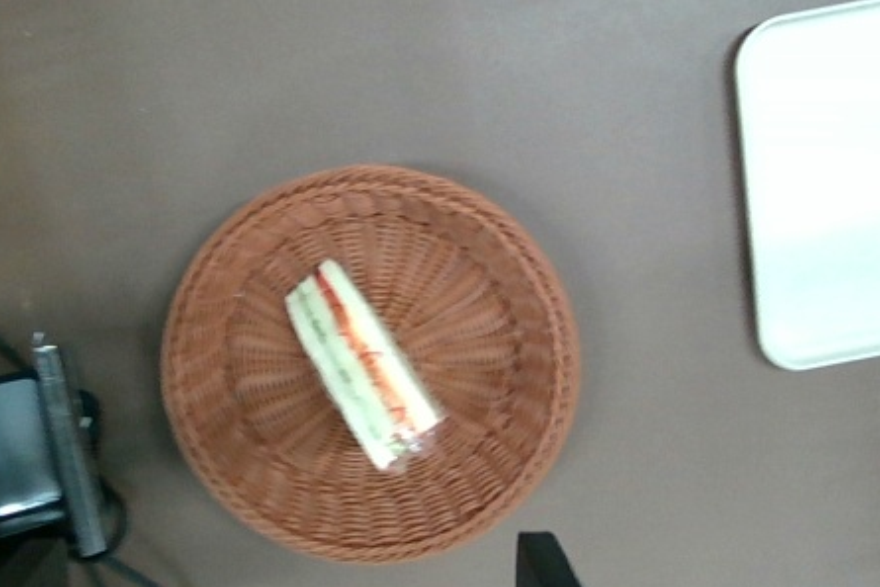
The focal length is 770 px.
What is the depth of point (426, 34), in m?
0.543
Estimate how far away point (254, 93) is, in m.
0.549
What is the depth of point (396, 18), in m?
0.540
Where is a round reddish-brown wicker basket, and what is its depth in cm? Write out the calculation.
Location: (232, 439)
Opposite edges: (161, 364), (578, 364)
Apparent size = 578 - 161 = 417 px
Physical size: about 29.3 cm
Depth = focal length * physical size / apparent size = 770 * 29.3 / 417 = 54.1 cm
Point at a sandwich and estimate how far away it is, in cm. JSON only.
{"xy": [360, 364], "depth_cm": 49.6}
